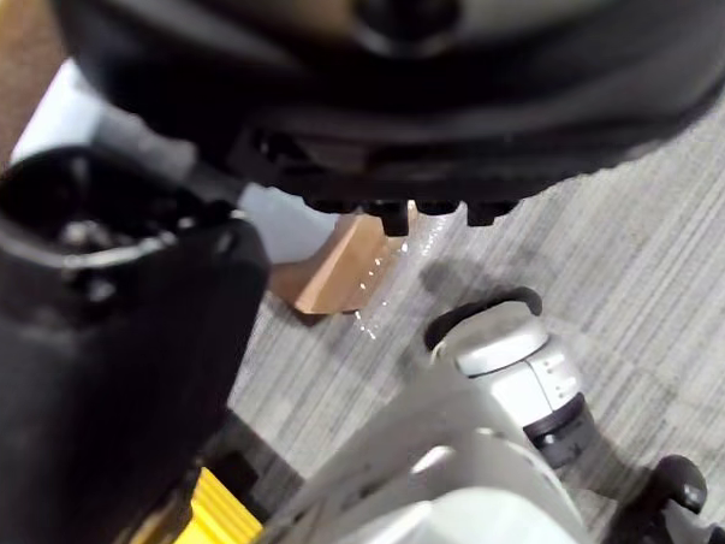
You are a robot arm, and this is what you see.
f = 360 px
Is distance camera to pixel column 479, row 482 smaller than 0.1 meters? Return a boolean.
true

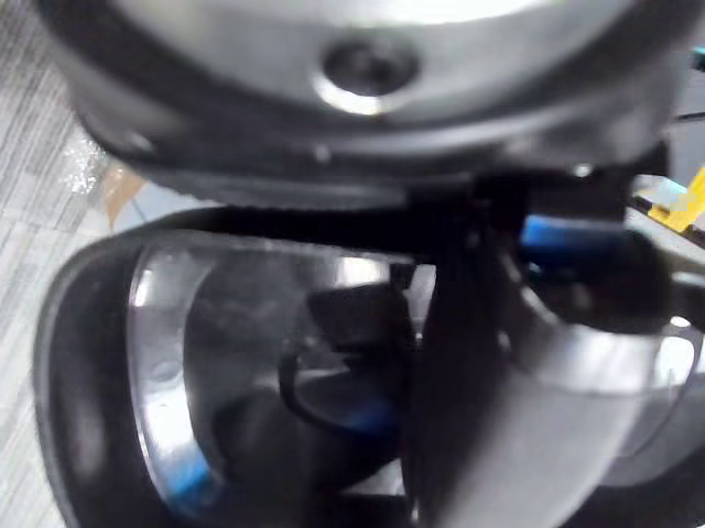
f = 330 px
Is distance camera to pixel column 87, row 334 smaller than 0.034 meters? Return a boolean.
false

